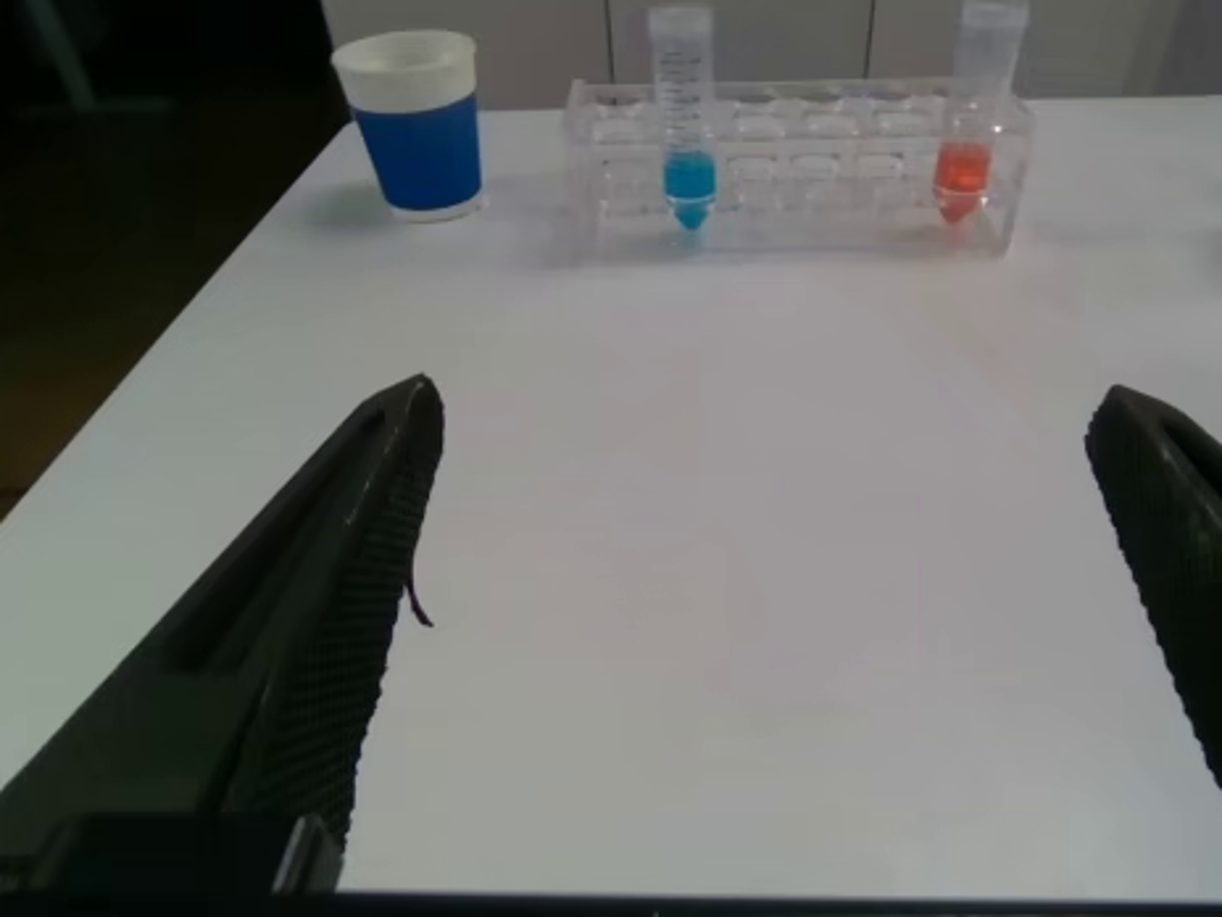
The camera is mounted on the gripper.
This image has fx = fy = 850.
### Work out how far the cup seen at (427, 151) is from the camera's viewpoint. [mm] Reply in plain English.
Measured from the camera, the cup seen at (427, 151) is 477mm away.

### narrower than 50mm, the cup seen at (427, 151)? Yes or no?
No.

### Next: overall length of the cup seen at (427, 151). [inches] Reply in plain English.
In the real world, the longest dimension of the cup seen at (427, 151) is about 4.2in.

